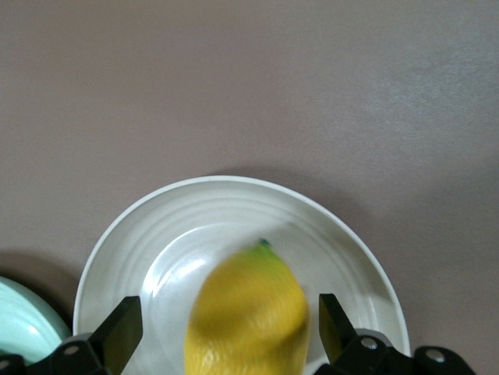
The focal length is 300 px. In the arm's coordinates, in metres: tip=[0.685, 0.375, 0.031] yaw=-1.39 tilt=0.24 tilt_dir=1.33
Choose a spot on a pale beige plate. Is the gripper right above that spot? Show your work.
Pale beige plate: pixel (205, 229)
Where the gripper would land: (231, 298)
Offset right in the image ≈ -0.021 m
Offset up in the image ≈ 0.035 m
Image right, in the arm's axes = (cos(yaw), sin(yaw)) = (cos(-1.39), sin(-1.39)) = (0.180, -0.984)
Image up, in the arm's axes = (-sin(yaw), cos(yaw)) = (0.984, 0.180)
Move = offset right × image right + offset up × image up = -0.021 × (0.180, -0.984) + 0.035 × (0.984, 0.180) = (0.031, 0.027) m
Target = tip + move = (0.685, 0.375) + (0.031, 0.027) = (0.716, 0.402) m
Length of the move = √(0.031² + 0.027²) = 0.041 m
Lined up (within 0.02 m)? 0.041 ≥ 0.02, so no
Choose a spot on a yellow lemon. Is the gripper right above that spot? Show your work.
Yellow lemon: pixel (248, 313)
Where the gripper would land: (231, 298)
Offset right in the image ≈ 0.014 m
Offset up in the image ≈ 0.001 m
Image right, in the arm's axes = (cos(yaw), sin(yaw)) = (cos(-1.39), sin(-1.39)) = (0.180, -0.984)
Image up, in the arm's axes = (-sin(yaw), cos(yaw)) = (0.984, 0.180)
Move = offset right × image right + offset up × image up = 0.014 × (0.180, -0.984) + 0.001 × (0.984, 0.180) = (0.004, -0.014) m
Target = tip + move = (0.685, 0.375) + (0.004, -0.014) = (0.689, 0.361) m
Length of the move = √(0.004² + (-0.014)²) = 0.015 m
Lined up (within 0.02 m)? 0.015 < 0.02, so yes
